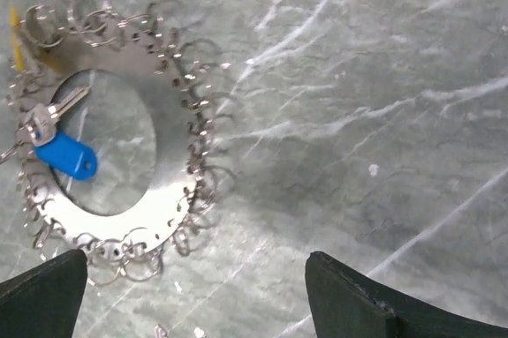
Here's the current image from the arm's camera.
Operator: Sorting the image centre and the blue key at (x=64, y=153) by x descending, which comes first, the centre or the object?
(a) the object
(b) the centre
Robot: b
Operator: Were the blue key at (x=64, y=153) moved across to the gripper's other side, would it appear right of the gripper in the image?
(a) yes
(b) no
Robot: a
